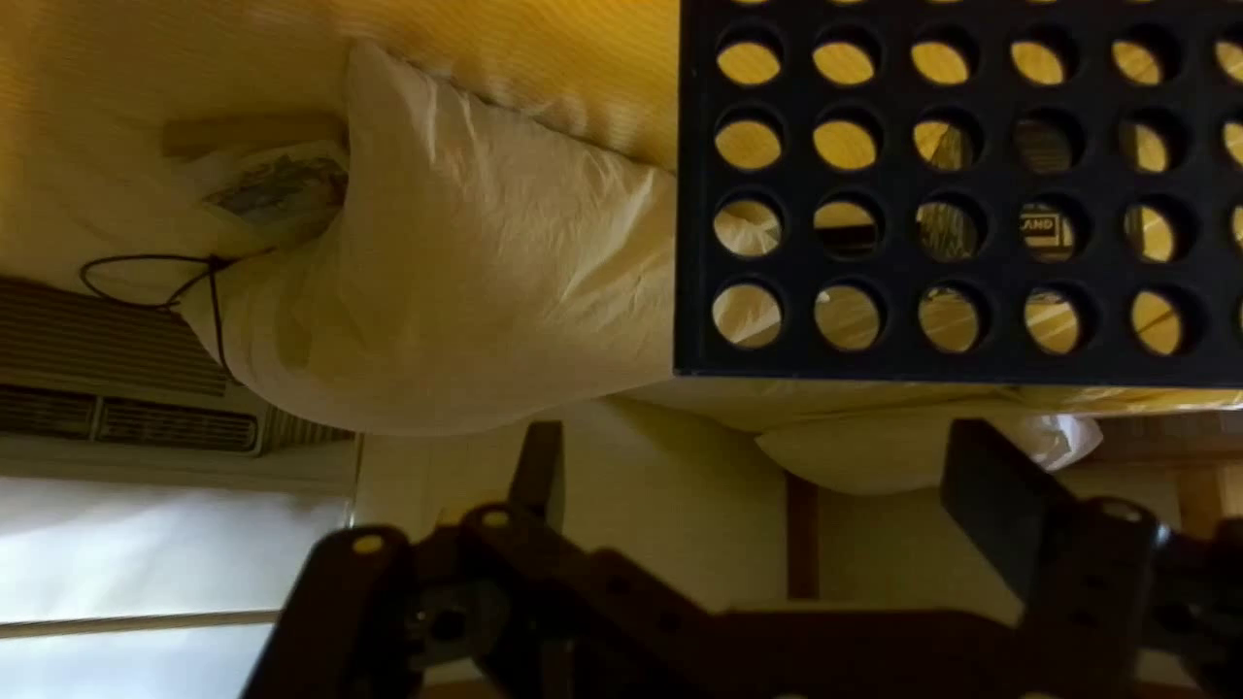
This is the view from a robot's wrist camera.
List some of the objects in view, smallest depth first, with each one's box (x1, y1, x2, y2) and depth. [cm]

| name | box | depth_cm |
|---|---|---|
| black perforated plate | [675, 0, 1243, 386] | 24.2 |
| yellow blanket | [0, 0, 1243, 413] | 48.9 |
| white pillow | [220, 44, 676, 434] | 50.4 |
| air conditioner | [0, 279, 278, 456] | 106.4 |
| white pillow | [756, 414, 1102, 495] | 160.3 |

